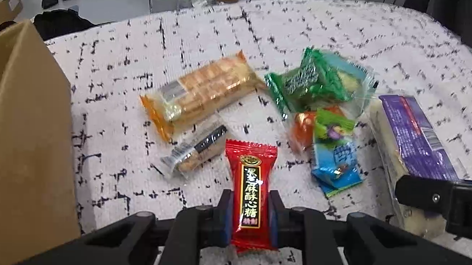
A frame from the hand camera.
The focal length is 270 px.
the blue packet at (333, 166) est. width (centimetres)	3
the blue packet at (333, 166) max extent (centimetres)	5
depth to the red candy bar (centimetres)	16
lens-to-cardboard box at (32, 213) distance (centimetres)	9
